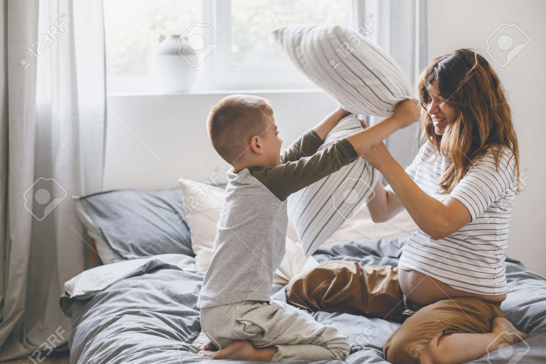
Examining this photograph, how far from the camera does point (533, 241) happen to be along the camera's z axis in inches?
107

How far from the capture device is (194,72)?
93.4 inches

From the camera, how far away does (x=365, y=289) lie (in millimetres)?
1501

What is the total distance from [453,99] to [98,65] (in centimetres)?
154

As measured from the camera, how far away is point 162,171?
94.2 inches

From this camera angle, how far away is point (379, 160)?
1263mm

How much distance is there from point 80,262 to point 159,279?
2.16 ft

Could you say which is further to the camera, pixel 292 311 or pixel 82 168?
pixel 82 168

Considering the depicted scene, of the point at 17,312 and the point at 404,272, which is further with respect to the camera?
the point at 17,312

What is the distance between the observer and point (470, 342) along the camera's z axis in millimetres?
1176

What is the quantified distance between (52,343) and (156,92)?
1.22 m

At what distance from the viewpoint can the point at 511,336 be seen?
48.1 inches

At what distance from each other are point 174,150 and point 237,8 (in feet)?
2.59

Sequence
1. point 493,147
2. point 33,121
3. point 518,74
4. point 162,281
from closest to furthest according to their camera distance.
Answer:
point 493,147 → point 162,281 → point 33,121 → point 518,74

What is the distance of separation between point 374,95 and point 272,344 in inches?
26.4

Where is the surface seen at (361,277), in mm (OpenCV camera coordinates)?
(271, 293, 1526)

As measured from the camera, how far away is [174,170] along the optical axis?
2.40m

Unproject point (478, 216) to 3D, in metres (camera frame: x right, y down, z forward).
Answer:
(0.51, 0.09, 1.25)

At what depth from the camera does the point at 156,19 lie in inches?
97.9

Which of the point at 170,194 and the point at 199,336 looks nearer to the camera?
the point at 199,336

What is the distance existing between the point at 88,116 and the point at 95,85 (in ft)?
0.46

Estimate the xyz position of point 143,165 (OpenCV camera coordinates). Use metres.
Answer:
(-0.62, -0.08, 2.37)

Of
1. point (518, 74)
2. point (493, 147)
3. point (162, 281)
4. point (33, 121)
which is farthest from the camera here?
point (518, 74)
